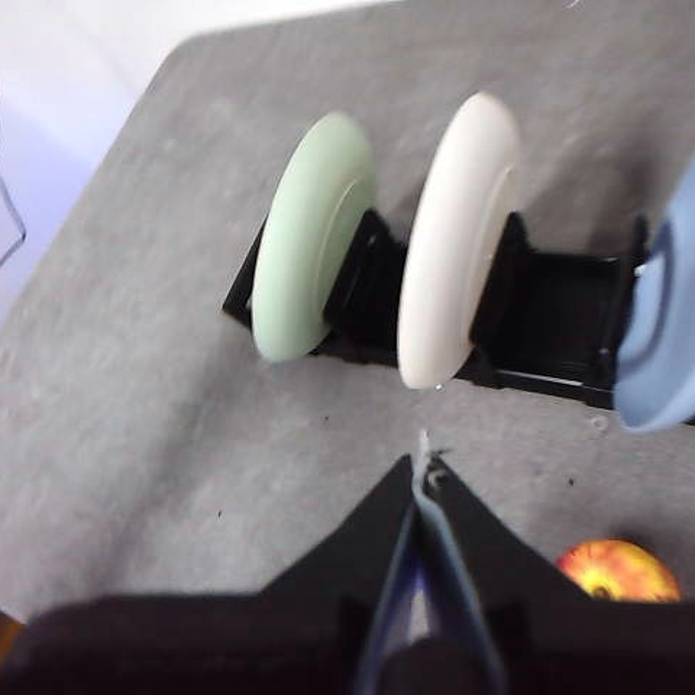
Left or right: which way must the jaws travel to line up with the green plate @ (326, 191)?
left
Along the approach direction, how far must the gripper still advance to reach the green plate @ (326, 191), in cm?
33.2 cm
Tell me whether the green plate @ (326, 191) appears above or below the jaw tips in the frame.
above
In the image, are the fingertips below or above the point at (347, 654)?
above
